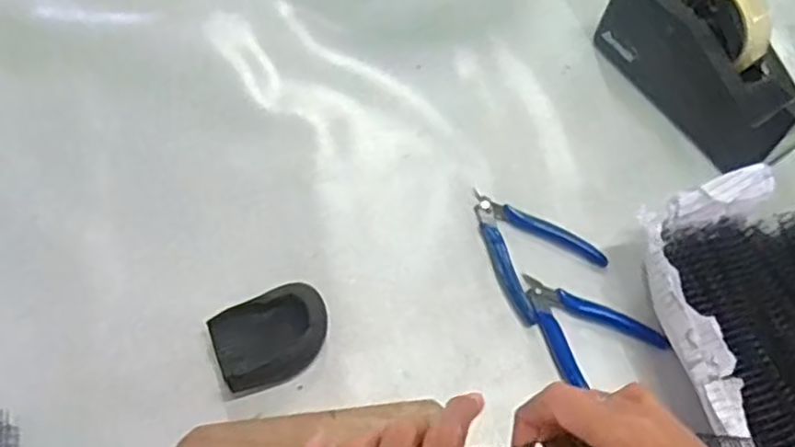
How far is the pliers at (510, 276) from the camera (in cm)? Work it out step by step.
Edges: (475, 190), (607, 265)
Actual size across the view ~ 13.0 cm
Size in the image = sqrt((607 - 475)**2 + (265 - 190)**2) = 152 px
Focal length ~ 700 px
Distance = focal length * actual size / size in the image = 700 * 13.0 / 152 = 59.9 cm
